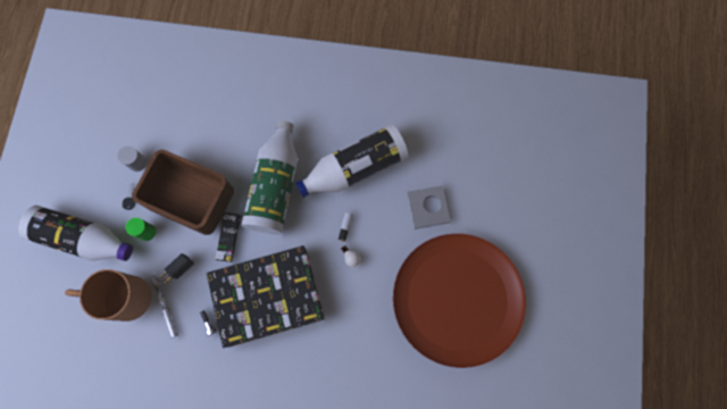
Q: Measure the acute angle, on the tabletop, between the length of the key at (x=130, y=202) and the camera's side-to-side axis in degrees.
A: Around 85°
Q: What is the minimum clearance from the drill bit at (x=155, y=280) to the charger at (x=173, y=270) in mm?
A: Around 10 mm
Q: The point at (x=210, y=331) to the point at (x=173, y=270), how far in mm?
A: Around 119 mm
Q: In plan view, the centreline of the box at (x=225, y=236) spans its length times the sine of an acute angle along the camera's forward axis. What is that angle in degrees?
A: Around 82°
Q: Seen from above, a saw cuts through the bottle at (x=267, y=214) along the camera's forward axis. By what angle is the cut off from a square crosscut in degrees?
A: Around 80°
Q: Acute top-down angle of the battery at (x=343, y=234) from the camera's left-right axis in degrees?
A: Around 75°
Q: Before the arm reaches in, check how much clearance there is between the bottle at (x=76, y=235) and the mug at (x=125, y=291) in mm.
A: Around 20 mm
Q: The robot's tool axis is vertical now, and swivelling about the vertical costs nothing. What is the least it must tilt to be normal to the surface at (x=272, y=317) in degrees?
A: Around 0°
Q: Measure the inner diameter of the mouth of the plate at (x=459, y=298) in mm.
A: Around 222 mm
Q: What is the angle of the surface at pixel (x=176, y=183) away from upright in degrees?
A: Around 90°
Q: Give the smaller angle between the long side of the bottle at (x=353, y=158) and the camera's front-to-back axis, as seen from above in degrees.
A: Around 64°
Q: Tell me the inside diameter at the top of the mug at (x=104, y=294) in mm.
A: Around 74 mm
